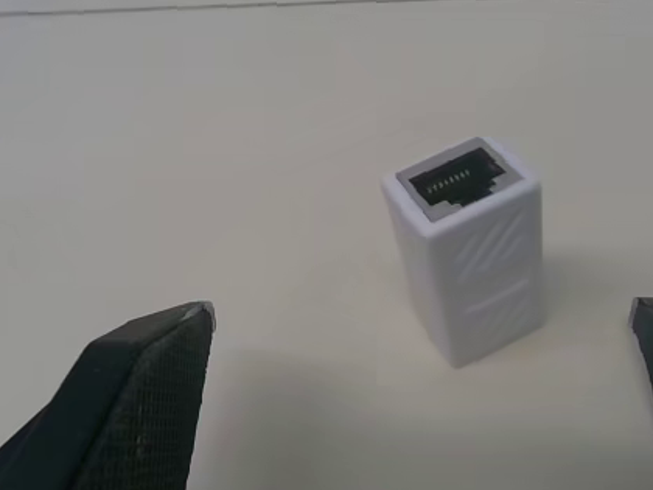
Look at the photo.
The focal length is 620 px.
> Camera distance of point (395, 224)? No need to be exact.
Estimated at 11 centimeters.
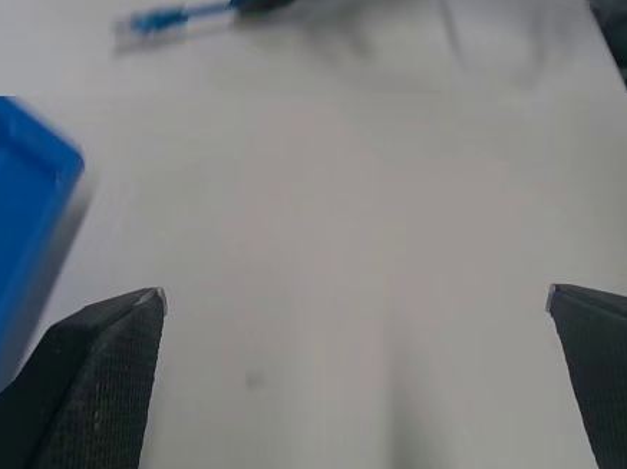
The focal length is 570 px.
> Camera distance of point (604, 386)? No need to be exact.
Estimated at 8 centimeters.
